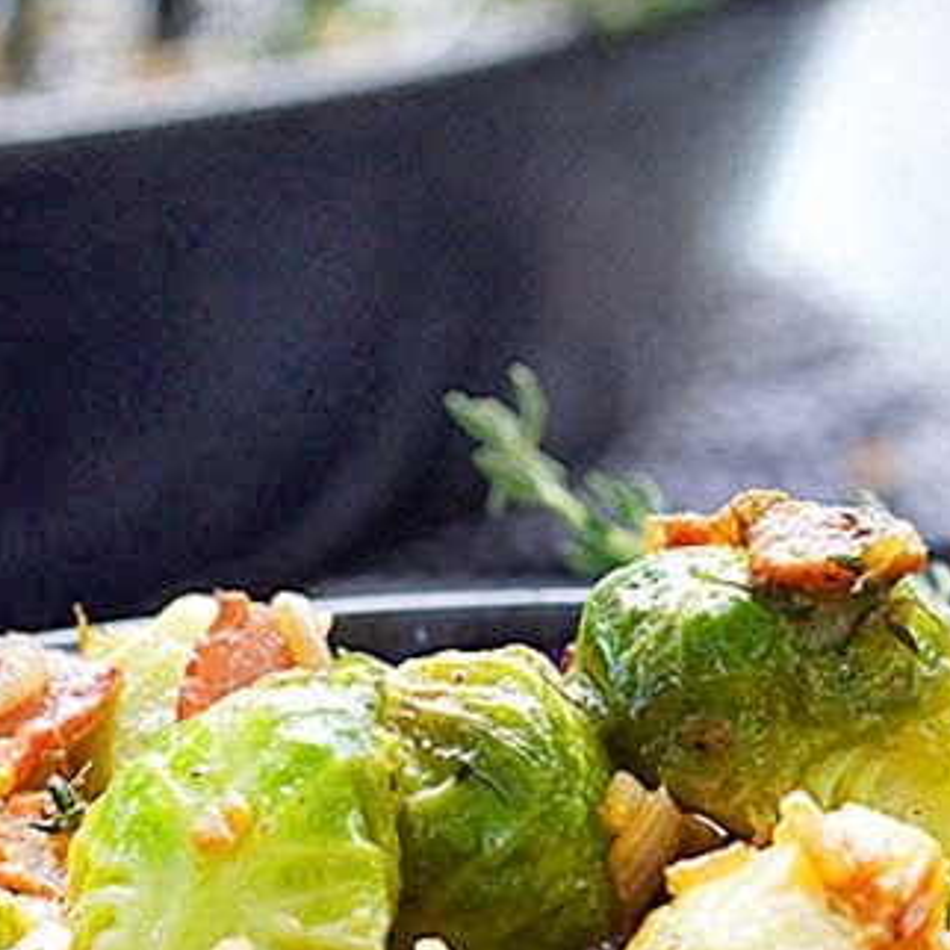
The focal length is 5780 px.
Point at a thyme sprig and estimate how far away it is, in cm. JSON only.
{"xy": [550, 482], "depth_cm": 53.2}
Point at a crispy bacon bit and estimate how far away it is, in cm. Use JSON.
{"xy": [801, 541], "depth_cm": 44.5}
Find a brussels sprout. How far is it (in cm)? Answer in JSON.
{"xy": [798, 700], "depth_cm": 43.9}
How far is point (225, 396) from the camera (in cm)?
70.1
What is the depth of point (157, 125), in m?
0.663
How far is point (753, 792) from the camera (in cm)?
43.9
